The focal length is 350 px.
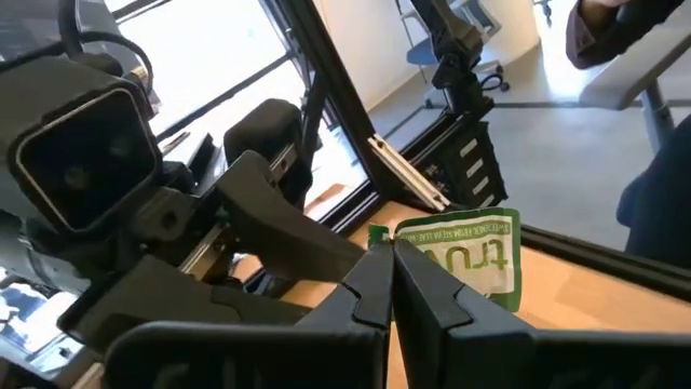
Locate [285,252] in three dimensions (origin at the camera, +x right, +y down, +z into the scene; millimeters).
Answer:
(-27, 23, 149)

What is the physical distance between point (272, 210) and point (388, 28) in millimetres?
3607

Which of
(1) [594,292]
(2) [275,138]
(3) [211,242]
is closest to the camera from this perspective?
(3) [211,242]

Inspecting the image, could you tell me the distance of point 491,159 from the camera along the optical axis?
68.3 centimetres

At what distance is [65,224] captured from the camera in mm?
123

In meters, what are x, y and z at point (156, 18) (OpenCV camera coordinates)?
(-1.508, -1.402, 2.713)

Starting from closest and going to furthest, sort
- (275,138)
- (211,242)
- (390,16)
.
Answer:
(211,242) < (275,138) < (390,16)

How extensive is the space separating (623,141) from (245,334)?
218.0 centimetres

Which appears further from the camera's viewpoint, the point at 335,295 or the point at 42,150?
the point at 42,150

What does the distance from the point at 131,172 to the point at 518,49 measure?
3572 millimetres

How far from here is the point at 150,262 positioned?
0.12 meters

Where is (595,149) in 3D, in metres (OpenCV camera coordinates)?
(1.249, -0.243, 1.751)

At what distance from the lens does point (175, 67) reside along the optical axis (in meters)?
2.86

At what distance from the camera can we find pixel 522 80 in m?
2.79

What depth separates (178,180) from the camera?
15.7 cm

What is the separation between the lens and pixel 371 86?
3481 mm

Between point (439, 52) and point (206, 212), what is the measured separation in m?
0.58

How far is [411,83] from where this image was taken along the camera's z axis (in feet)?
11.85

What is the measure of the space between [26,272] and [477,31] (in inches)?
26.67

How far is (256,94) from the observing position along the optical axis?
3210mm

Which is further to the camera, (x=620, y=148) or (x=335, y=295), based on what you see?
(x=620, y=148)

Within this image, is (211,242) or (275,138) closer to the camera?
(211,242)

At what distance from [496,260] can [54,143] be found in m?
0.14
